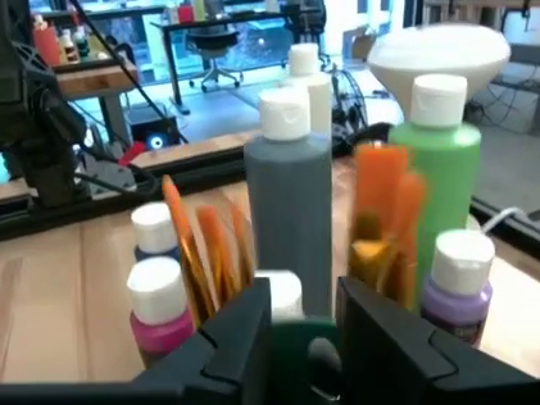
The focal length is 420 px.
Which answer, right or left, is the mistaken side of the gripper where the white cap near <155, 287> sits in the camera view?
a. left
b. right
b
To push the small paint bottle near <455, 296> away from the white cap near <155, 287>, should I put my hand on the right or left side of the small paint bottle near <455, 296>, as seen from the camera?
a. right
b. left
b
